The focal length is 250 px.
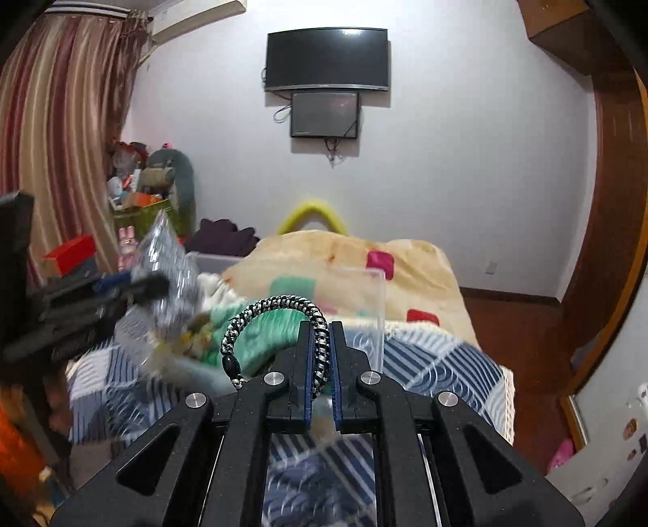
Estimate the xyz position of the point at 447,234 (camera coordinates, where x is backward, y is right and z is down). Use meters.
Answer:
(-1.431, 0.824, -0.222)

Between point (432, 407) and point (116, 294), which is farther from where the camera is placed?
point (116, 294)

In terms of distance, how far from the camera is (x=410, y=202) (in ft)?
4.586

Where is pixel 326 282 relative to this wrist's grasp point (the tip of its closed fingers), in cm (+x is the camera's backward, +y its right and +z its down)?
(-15.3, 0.9, -2.2)

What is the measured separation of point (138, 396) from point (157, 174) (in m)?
1.724

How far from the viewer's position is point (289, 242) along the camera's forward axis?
784mm

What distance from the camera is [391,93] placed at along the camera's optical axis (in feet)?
3.699

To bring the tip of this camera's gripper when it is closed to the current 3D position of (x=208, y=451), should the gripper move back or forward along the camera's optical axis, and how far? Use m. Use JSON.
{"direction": "back", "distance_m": 0.076}

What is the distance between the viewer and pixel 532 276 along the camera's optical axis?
1387 mm

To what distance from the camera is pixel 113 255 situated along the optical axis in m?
1.358

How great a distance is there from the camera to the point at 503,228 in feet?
4.313

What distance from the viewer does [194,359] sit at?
0.192m

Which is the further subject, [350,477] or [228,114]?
[228,114]

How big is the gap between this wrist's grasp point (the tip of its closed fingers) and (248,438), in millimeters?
79

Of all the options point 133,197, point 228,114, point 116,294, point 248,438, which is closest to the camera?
point 248,438

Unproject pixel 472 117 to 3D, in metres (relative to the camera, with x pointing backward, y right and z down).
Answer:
(-1.068, 0.912, -0.896)

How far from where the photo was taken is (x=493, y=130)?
1063 millimetres

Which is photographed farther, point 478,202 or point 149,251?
point 478,202

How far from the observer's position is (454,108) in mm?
1073

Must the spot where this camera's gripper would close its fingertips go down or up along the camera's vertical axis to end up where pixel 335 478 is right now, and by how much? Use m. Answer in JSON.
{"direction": "down", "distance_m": 0.126}

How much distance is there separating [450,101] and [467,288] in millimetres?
1249

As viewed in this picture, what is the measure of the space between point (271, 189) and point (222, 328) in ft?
4.761

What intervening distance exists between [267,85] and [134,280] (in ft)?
4.947

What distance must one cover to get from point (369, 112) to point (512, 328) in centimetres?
162.9

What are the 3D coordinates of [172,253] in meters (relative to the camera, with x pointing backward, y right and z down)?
(-0.180, -0.117, -0.013)

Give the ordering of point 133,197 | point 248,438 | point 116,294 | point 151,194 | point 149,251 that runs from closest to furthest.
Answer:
point 248,438
point 116,294
point 149,251
point 133,197
point 151,194

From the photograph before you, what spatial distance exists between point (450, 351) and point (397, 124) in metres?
1.374
